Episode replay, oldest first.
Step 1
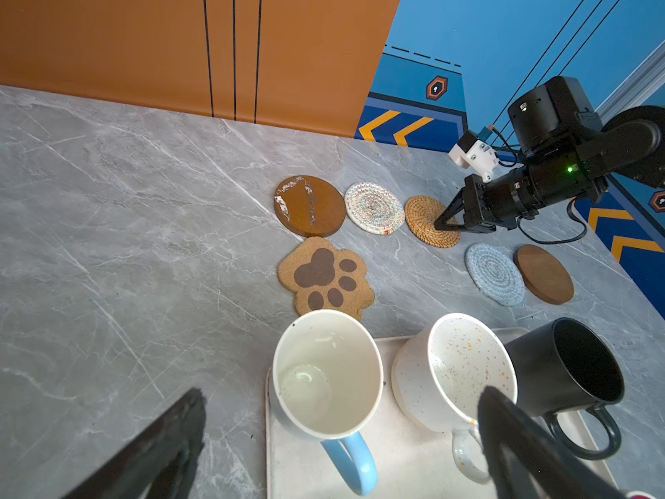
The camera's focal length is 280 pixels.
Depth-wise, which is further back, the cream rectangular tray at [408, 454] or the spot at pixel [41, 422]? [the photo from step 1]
The cream rectangular tray at [408, 454].

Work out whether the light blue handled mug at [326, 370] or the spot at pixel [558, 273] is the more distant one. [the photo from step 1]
The spot at pixel [558, 273].

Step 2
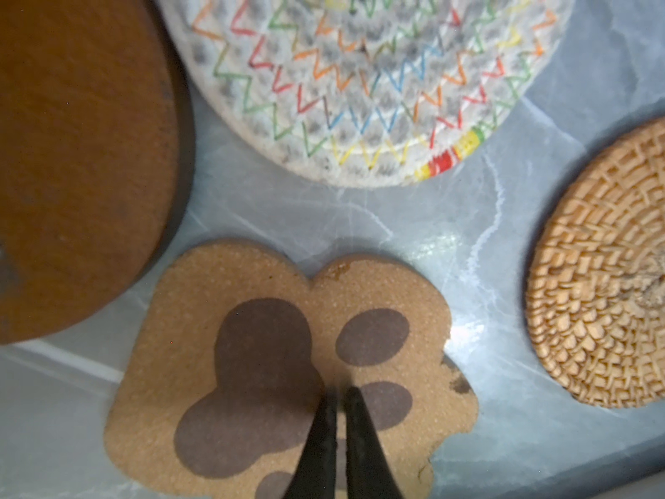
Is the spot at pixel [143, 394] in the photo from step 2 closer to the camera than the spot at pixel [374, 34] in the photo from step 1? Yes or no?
Yes.

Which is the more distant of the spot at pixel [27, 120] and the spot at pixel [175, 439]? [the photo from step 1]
The spot at pixel [27, 120].

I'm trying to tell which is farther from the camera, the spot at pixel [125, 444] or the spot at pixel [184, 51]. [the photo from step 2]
The spot at pixel [125, 444].

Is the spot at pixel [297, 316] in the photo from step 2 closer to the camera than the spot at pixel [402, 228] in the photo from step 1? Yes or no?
Yes.

